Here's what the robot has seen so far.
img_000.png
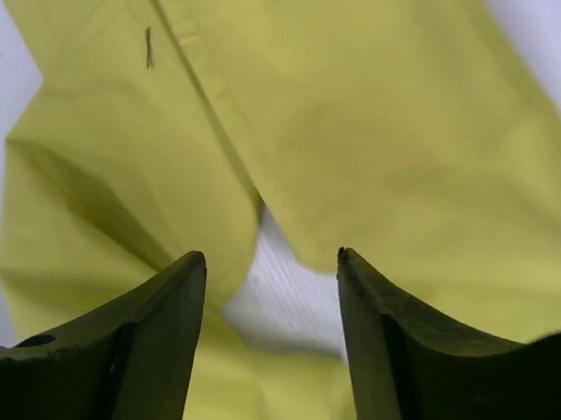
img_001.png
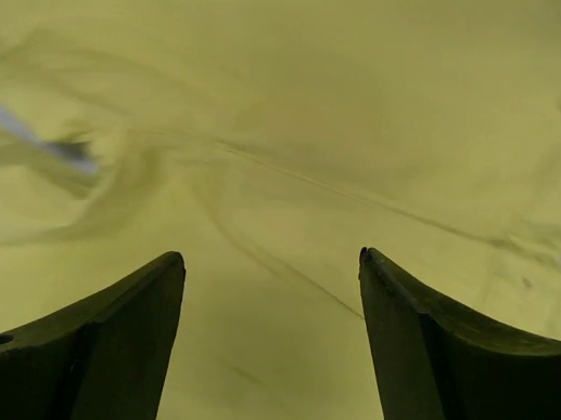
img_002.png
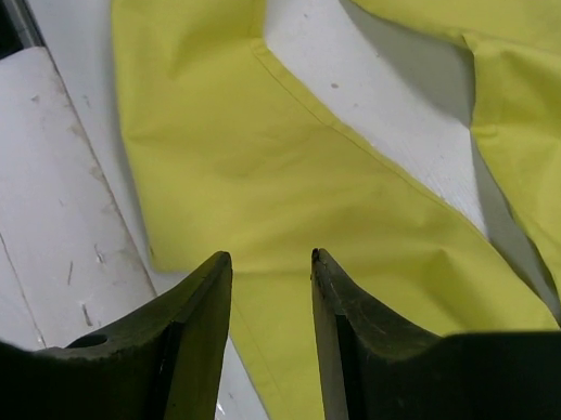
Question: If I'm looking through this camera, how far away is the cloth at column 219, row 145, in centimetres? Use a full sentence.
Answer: From the lens, the cloth at column 219, row 145 is about 32.9 centimeters away.

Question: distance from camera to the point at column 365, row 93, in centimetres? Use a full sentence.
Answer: Measured from the camera, the point at column 365, row 93 is 35.8 centimeters away.

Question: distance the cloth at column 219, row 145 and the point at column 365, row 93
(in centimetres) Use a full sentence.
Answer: Measured in 3D, the distance from the cloth at column 219, row 145 to the point at column 365, row 93 is 13.0 centimeters.

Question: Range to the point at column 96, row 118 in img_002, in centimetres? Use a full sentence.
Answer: From where the picture was taken, the point at column 96, row 118 in img_002 is about 36.3 centimeters away.

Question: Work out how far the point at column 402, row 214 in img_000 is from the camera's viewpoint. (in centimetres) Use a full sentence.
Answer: The point at column 402, row 214 in img_000 sits 29.0 centimeters from the camera.

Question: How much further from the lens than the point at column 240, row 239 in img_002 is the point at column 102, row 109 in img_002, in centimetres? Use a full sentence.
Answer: Seen from the camera, the point at column 102, row 109 in img_002 lies further off than the point at column 240, row 239 in img_002 by about 5.2 centimeters.

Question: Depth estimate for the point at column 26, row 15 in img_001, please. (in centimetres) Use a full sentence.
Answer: Relative to the camera, the point at column 26, row 15 in img_001 sits at a depth of 25.6 centimeters.

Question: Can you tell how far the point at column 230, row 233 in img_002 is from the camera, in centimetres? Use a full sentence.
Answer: The depth of the point at column 230, row 233 in img_002 is 30.8 centimeters.

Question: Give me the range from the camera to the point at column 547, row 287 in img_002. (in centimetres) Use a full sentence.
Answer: The depth of the point at column 547, row 287 in img_002 is 32.5 centimeters.

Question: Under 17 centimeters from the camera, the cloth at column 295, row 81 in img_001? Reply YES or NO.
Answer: NO.

